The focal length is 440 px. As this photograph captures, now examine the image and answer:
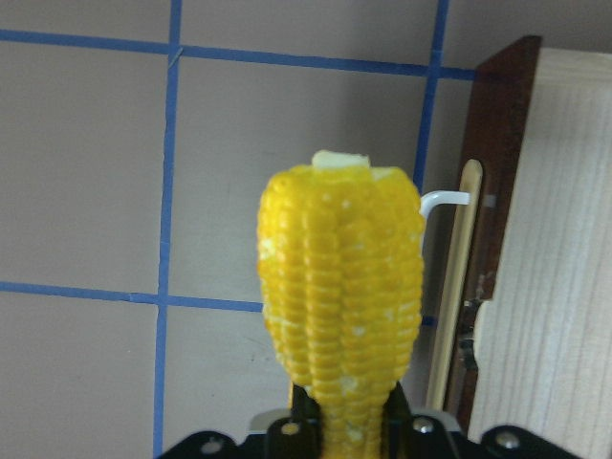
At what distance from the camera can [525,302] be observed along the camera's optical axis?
0.33m

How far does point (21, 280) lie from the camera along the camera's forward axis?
0.45m

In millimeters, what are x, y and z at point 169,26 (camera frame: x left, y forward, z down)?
(127, 405, -188)

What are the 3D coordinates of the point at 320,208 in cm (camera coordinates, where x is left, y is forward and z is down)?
(-0.3, 10.7, -0.5)

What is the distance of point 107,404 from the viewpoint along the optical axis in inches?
18.44

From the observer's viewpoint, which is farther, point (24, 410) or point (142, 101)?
point (24, 410)

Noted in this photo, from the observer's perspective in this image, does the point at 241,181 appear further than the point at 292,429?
Yes

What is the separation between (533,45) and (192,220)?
321mm

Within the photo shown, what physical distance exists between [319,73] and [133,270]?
0.868 ft

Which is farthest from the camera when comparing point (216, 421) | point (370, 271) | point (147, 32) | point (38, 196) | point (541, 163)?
point (216, 421)

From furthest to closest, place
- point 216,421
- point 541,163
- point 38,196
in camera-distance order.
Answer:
point 216,421
point 38,196
point 541,163

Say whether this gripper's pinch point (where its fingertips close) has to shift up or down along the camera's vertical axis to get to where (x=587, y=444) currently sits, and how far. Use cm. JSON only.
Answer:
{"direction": "down", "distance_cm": 10.7}

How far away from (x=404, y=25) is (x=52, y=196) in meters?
0.37

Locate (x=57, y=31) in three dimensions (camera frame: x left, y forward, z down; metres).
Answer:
(0.231, 0.407, -0.185)

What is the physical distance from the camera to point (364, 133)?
41.8 cm

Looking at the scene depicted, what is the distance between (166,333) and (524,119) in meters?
0.38

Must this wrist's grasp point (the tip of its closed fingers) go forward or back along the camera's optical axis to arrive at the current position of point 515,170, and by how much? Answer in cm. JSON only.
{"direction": "forward", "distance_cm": 7.4}

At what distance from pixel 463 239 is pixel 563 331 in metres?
0.12

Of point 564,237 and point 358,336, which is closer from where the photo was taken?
point 358,336

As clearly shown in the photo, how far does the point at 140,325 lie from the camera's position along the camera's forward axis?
0.45 meters

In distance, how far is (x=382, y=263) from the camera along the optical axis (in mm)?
109

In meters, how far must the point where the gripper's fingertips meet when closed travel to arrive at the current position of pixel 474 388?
0.15

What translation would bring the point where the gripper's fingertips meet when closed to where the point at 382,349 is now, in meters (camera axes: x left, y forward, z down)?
(-0.007, -0.043, -0.026)

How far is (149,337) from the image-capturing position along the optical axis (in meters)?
0.46

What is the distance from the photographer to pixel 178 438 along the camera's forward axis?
47.3 cm

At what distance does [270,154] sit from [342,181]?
32.0 cm

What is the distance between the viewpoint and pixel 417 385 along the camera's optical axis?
457 mm
